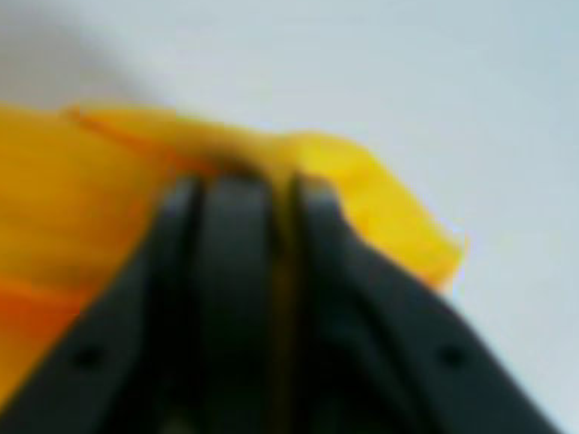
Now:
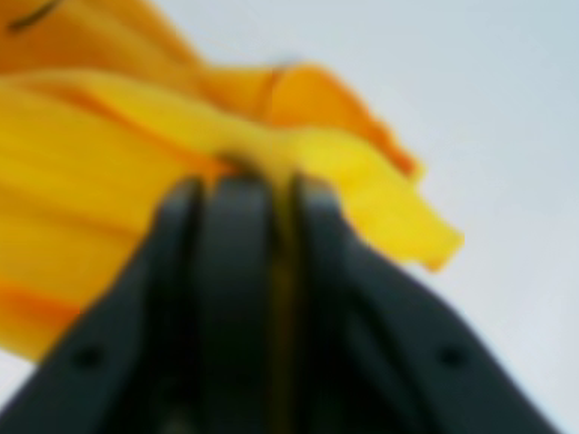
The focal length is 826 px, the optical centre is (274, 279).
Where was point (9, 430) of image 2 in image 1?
on the gripper
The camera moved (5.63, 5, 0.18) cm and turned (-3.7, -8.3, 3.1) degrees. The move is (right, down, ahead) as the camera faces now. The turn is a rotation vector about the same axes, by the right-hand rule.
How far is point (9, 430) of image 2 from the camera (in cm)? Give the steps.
In image 1: it moves with the camera, so can't triangulate
Estimated depth ≈ 7.4 cm
